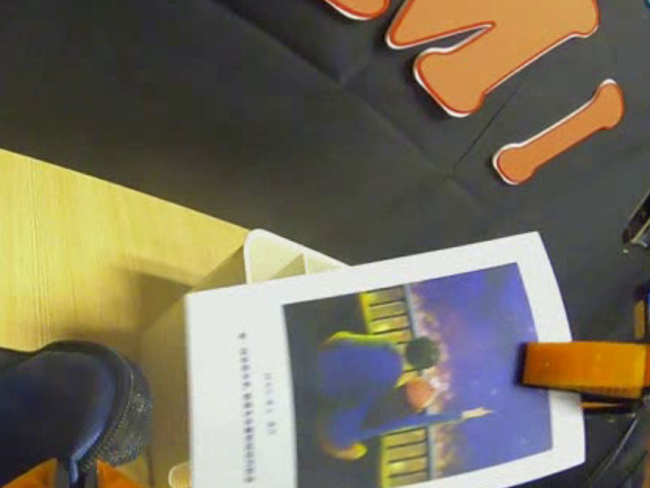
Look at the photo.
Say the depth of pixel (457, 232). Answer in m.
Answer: 0.924
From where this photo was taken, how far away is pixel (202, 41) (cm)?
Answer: 45.0
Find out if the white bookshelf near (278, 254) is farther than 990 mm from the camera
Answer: No
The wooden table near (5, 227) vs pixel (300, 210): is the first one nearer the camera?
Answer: Yes
